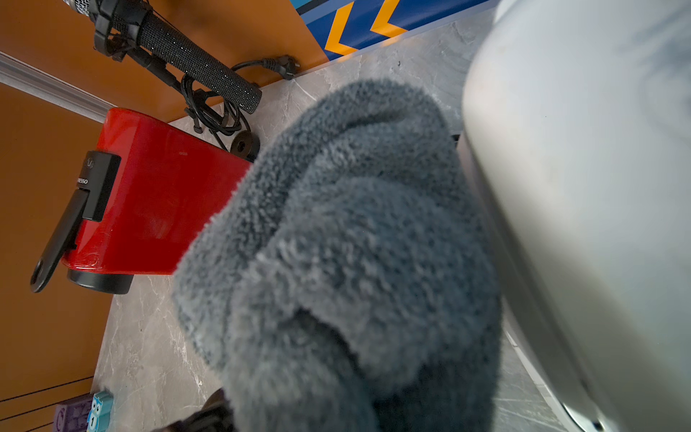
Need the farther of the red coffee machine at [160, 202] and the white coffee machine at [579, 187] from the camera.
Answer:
the red coffee machine
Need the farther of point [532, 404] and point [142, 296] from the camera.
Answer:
point [142, 296]
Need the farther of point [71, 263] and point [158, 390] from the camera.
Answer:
point [158, 390]
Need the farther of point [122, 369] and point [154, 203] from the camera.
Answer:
point [122, 369]
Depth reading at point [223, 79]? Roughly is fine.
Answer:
0.34 metres
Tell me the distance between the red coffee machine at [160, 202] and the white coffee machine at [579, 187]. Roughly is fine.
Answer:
0.37 metres
